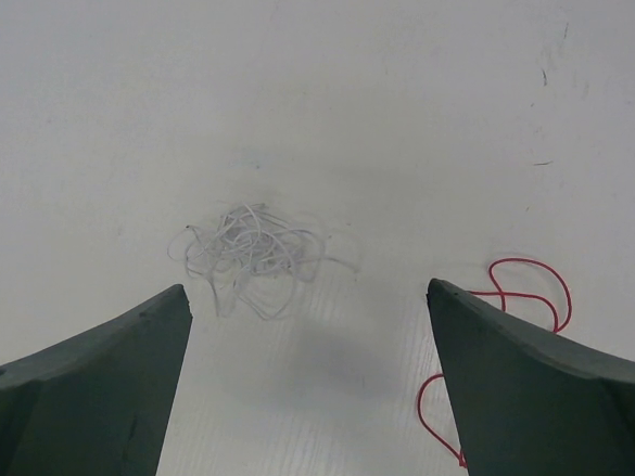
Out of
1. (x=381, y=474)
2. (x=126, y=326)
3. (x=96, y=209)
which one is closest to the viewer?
(x=126, y=326)

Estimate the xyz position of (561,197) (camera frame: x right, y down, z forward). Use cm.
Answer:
(18.8, -3.1, 32.9)

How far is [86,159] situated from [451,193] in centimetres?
29.4

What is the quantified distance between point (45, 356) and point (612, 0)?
0.47m

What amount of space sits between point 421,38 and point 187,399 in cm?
34.6

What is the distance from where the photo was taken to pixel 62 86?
0.36 metres

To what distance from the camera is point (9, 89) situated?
361 millimetres

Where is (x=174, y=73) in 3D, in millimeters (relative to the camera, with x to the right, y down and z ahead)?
(-123, -141, 361)

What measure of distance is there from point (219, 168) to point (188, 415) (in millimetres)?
188

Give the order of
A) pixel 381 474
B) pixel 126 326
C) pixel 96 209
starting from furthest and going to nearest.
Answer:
pixel 96 209
pixel 381 474
pixel 126 326

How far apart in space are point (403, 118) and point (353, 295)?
0.491ft

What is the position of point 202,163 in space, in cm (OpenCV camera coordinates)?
(-9.3, -6.1, 34.1)

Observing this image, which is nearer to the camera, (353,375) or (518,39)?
(353,375)

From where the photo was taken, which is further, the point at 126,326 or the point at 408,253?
the point at 408,253

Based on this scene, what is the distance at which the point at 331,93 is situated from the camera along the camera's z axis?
1.161 feet

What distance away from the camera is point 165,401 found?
12.4 cm

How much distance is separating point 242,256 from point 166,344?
0.20m

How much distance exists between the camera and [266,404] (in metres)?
0.30

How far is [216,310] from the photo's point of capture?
12.46 inches

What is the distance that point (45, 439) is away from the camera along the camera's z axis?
0.07m

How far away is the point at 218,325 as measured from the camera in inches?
12.37

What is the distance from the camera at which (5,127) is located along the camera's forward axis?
35.3 cm
